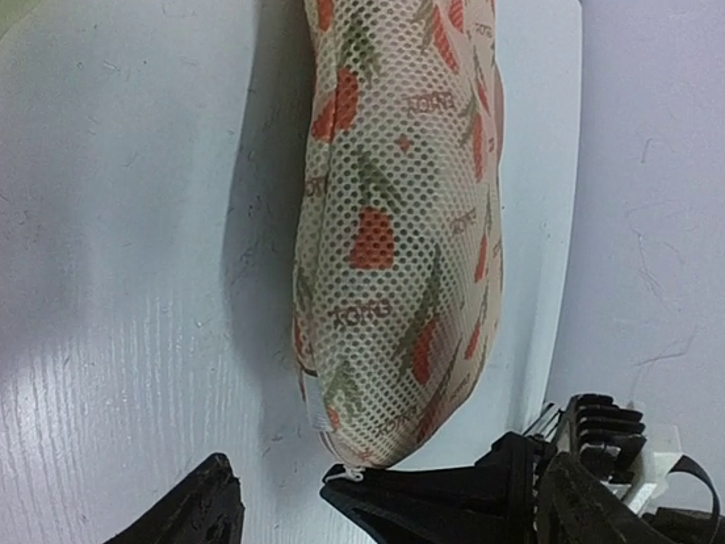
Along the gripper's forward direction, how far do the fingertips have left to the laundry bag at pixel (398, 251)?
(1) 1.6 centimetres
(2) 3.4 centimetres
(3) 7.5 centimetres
3
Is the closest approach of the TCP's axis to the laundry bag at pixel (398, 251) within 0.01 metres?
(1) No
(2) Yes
1
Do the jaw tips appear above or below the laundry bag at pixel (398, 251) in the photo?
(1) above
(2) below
2
